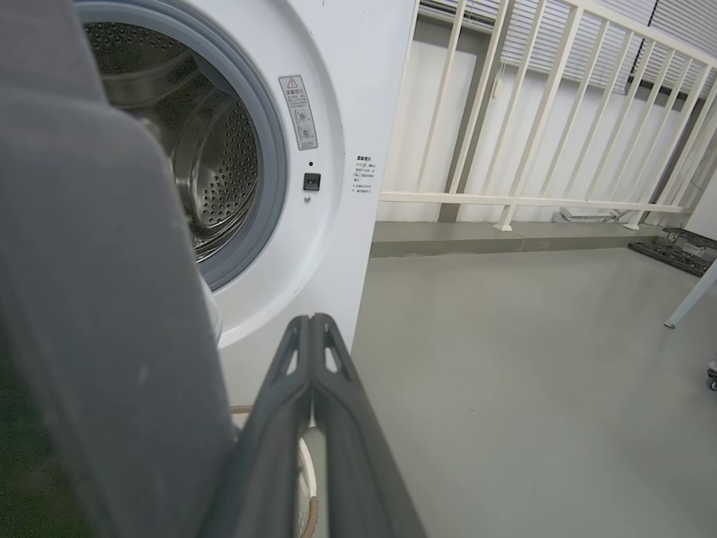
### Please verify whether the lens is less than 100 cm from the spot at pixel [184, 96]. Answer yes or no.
Yes.

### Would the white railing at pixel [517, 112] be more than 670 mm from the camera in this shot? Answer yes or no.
Yes.

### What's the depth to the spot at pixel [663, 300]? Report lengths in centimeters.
Estimated at 151.3 cm.

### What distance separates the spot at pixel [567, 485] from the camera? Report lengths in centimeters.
It's roughly 65.2 cm from the lens.

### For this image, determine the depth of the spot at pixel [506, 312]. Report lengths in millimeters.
I'd say 1203 mm.

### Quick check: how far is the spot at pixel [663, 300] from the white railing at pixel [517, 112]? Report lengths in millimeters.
Roughly 924 mm.

